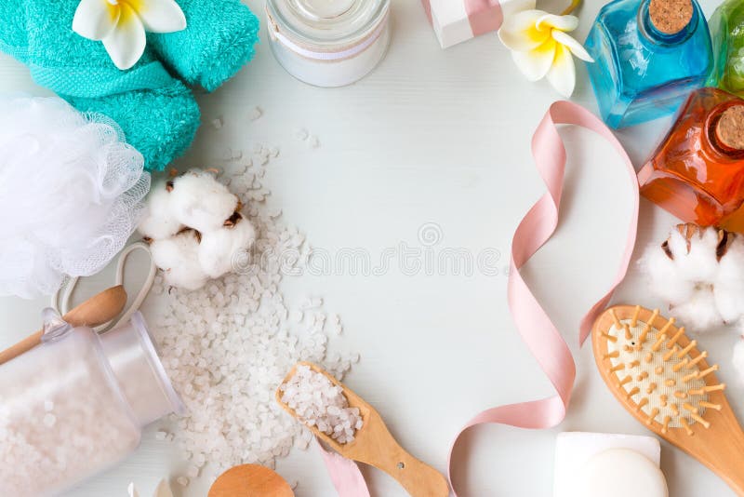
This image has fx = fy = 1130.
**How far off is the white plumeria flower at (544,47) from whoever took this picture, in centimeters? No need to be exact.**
73 centimeters

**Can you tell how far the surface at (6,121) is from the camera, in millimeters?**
674 millimeters

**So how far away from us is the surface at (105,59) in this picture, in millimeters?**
693 millimeters

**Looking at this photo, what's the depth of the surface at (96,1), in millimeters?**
671 millimeters

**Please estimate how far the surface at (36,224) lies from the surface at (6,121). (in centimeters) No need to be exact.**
6 centimeters

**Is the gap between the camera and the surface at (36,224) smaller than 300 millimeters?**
no

